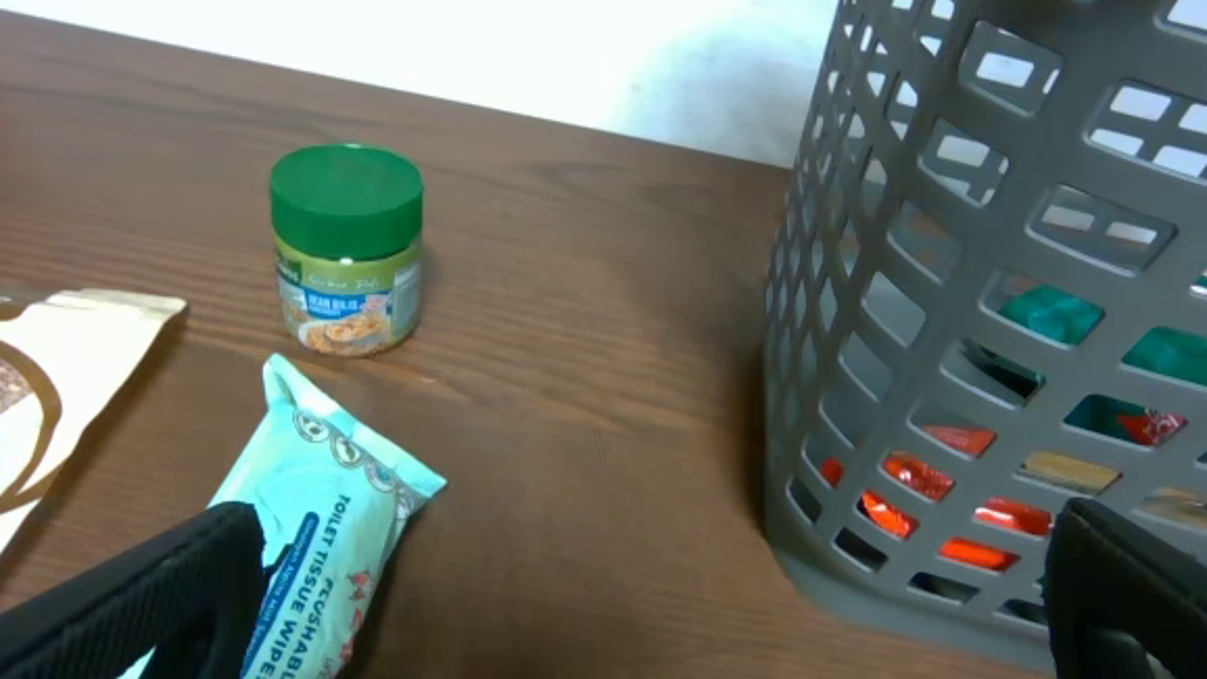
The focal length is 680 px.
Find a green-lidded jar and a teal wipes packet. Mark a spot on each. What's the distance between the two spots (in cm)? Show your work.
Green-lidded jar: pixel (345, 186), depth ≈ 29.7 cm
Teal wipes packet: pixel (335, 487), depth ≈ 22.4 cm
Difference in the image plane ≈ 11.5 cm
Depth difference = 29.7 − 22.4 = 7.3 cm
Total distance = √(difference in the image plane² + depth difference²) = √(11.5² + 7.3²) = 13.6 cm
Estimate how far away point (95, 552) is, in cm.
23.6
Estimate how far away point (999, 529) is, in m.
0.22
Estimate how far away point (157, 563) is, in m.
0.07
